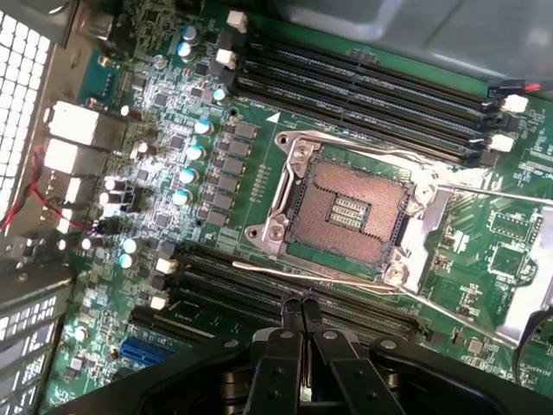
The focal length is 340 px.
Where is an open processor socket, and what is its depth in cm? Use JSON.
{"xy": [346, 212], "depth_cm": 19.1}
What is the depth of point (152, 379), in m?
0.082
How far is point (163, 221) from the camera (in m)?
0.199
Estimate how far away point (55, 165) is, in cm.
17.3
